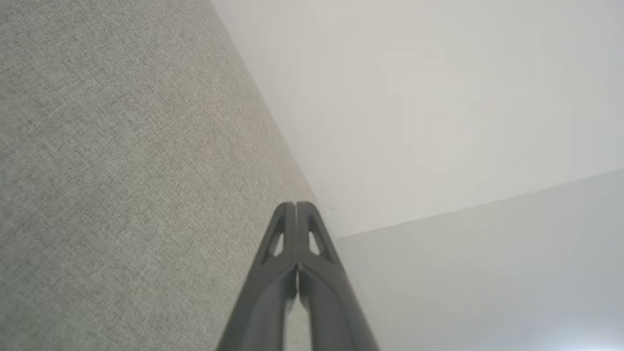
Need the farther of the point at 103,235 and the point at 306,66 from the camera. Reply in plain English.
That would be the point at 306,66.
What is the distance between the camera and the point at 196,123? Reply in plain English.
Roughly 26 centimetres.
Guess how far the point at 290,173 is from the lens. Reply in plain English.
Roughly 44 centimetres from the viewpoint.
